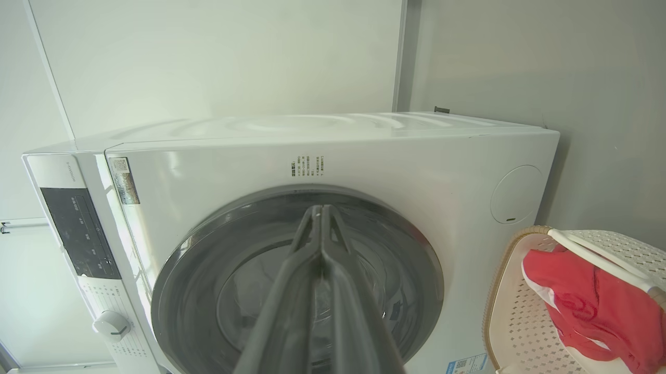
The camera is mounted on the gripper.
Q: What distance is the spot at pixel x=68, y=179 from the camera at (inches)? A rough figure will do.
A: Around 15 inches
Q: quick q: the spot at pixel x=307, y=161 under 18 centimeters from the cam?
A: No
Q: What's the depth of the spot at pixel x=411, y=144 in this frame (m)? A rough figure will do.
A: Around 0.40 meters
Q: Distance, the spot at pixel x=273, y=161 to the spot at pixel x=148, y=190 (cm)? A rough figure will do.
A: Around 18 centimeters
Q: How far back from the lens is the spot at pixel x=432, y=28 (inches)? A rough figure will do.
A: Around 34 inches
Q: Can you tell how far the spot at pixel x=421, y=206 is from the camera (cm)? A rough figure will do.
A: Around 44 centimeters
